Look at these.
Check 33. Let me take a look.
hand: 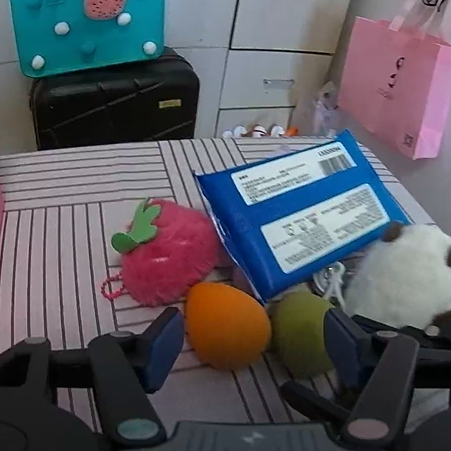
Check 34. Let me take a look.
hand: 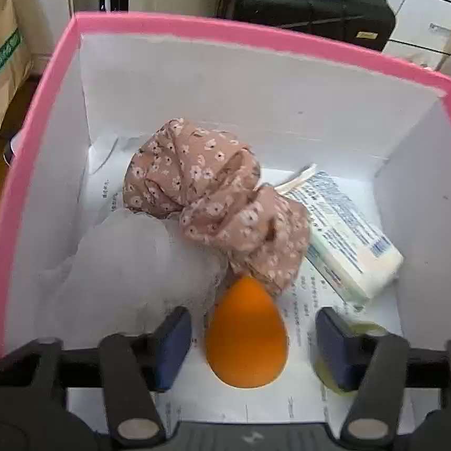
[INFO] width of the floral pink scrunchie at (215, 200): 0.05 m
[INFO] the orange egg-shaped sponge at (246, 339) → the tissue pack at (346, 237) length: 0.09 m
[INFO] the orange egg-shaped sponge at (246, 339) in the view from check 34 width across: 0.04 m
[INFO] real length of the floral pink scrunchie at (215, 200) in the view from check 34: 0.10 m
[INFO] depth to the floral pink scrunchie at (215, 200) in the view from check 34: 0.17 m
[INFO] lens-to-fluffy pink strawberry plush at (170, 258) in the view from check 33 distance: 0.20 m
